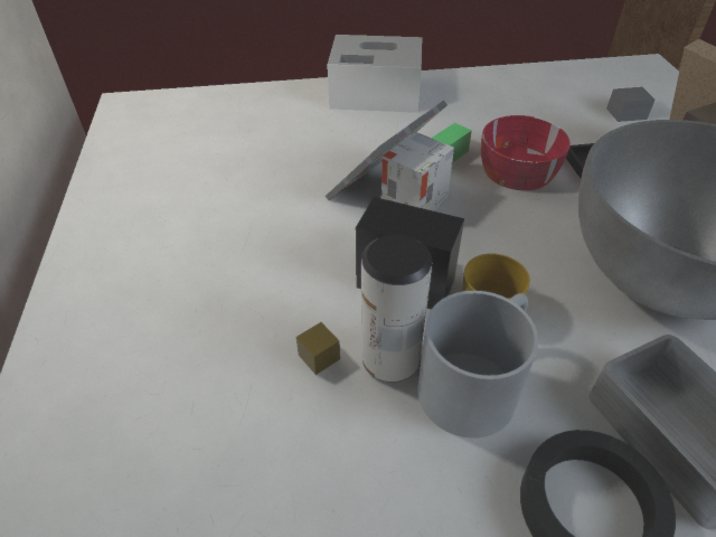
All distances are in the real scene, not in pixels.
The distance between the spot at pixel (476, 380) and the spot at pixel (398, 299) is 8 centimeters.
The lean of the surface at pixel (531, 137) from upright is 11°.
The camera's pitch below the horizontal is 45°.
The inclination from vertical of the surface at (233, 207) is 90°.
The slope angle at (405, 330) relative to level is 90°.
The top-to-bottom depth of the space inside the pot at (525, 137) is 4 centimeters.
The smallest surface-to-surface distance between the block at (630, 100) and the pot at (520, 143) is 15 centimeters.
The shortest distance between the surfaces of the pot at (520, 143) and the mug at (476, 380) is 22 centimeters.
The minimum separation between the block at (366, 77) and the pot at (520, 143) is 13 centimeters.
